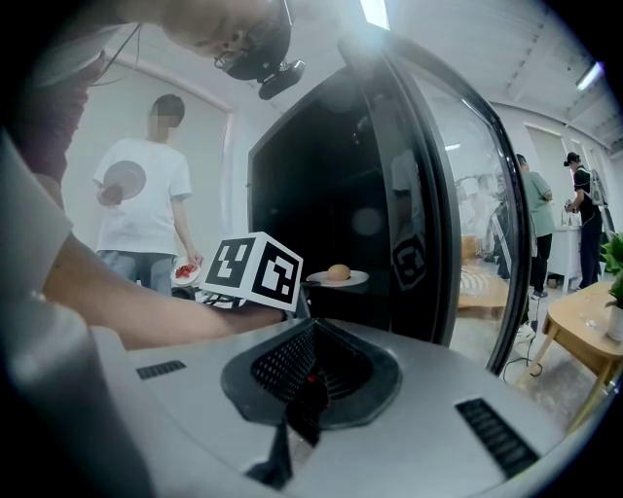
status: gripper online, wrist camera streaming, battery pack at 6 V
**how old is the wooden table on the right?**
I can't tell the table's age from a photo.

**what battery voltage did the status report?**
6 V

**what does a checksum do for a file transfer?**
It lets the receiver check whether the data was corrupted along the way.

**Depth to pixel (216, 186), please. In inches, please.**
50.9

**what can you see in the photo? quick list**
A large black cabinet, a marker cube, plates, a wooden table, a green plant and several people.

**please estimate depth for pixel (270, 189)
In inches, please.**
14.6

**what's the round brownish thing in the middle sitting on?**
A white plate

